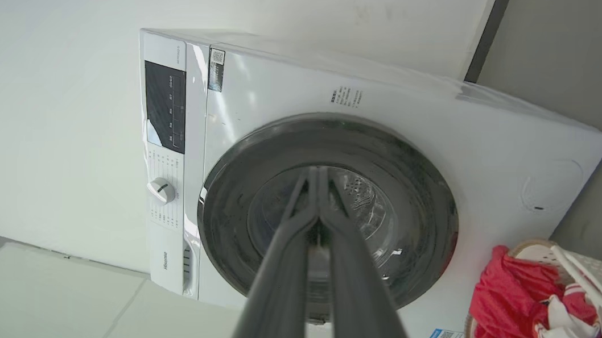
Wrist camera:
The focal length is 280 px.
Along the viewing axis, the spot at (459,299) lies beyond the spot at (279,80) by 178 millimeters.
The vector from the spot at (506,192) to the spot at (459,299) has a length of 285 millimeters.
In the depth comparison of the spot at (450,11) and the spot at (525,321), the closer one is the spot at (525,321).
